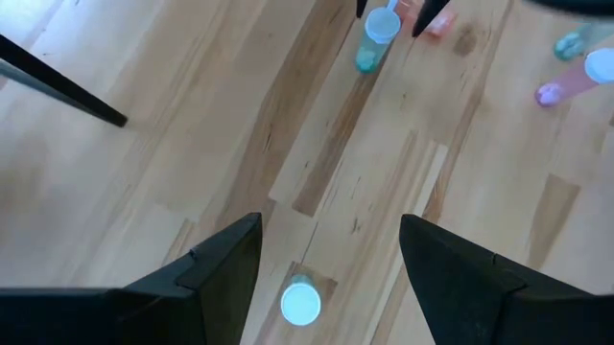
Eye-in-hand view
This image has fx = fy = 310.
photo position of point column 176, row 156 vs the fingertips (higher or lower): higher
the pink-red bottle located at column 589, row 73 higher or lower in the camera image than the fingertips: higher
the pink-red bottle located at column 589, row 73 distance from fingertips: 10.5 inches
